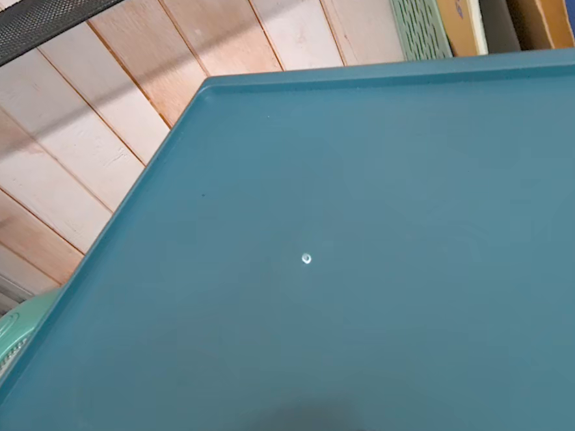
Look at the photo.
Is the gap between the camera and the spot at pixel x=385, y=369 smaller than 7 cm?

no

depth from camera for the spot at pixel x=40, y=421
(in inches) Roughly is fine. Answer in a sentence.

The estimated depth of the spot at pixel x=40, y=421 from the camera is 6 in.

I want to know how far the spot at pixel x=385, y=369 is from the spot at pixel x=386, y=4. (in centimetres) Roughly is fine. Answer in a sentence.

Measured in 3D, the distance from the spot at pixel x=385, y=369 to the spot at pixel x=386, y=4 is 42 cm.

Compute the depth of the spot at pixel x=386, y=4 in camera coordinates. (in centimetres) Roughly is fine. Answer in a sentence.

The spot at pixel x=386, y=4 appears at a camera distance of 44 cm.

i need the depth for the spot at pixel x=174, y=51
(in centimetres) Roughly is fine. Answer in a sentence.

Relative to the camera, the spot at pixel x=174, y=51 sits at a depth of 45 cm.

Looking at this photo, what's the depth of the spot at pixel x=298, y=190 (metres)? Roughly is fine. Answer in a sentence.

From the viewpoint of this photo, the spot at pixel x=298, y=190 is 0.16 m away.

